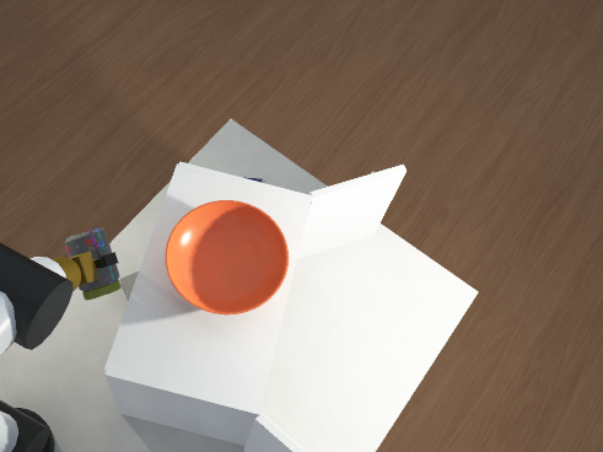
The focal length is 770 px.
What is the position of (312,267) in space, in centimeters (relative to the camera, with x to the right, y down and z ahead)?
(2.2, 8.3, 157.6)

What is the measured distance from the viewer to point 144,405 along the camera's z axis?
1296 millimetres

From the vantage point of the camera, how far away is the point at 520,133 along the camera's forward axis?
2.660 metres

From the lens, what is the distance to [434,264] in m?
1.613

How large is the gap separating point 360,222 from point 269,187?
27.4cm

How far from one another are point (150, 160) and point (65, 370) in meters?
1.112

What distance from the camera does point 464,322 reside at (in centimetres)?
234.1

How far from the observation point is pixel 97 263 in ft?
3.943

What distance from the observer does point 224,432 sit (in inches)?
53.11

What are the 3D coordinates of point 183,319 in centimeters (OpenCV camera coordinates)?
(-18.3, 14.5, 120.2)

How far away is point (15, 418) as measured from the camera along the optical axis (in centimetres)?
124.4

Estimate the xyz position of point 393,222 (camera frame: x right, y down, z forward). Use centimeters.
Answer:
(29.3, -1.1, 245.1)

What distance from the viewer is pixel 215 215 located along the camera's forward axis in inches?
49.35

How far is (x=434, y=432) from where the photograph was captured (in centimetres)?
219.2

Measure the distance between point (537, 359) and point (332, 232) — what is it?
1103 mm
